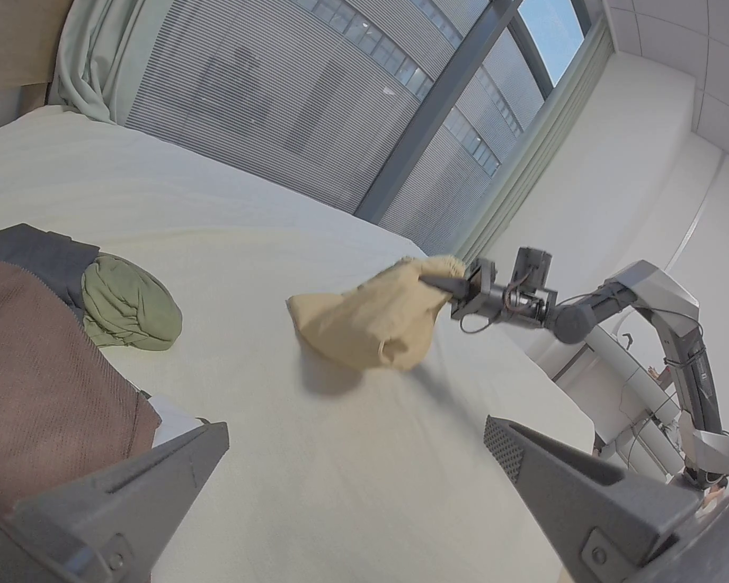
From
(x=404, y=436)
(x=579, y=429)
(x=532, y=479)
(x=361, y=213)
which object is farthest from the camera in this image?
(x=361, y=213)

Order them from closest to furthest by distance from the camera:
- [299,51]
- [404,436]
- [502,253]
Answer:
[404,436] → [299,51] → [502,253]

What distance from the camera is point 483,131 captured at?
1569 mm

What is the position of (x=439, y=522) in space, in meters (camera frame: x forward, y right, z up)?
(0.263, 0.092, -0.274)

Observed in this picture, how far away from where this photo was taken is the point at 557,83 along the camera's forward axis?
144.2cm

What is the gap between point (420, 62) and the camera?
118.5cm

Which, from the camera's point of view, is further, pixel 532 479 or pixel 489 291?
pixel 489 291

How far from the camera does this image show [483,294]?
37.0cm

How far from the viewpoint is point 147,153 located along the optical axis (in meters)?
0.60

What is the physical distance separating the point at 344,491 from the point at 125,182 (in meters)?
0.67

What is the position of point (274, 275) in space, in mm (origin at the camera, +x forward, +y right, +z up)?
(494, -166, 29)

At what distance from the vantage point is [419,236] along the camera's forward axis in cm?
185.0

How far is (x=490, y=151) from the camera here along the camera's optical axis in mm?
1704

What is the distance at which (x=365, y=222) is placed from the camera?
56.16 inches

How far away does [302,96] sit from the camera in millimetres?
1057

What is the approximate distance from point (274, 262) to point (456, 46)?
1.65 m

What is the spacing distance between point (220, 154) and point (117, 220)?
2.921 ft

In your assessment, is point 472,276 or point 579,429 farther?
point 579,429

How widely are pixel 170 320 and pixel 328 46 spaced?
4.299 ft

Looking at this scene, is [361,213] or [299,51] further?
[361,213]

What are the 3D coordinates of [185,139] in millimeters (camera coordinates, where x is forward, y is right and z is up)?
(911, -737, 632)

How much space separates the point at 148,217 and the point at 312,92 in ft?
3.41

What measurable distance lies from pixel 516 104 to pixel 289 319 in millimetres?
2122
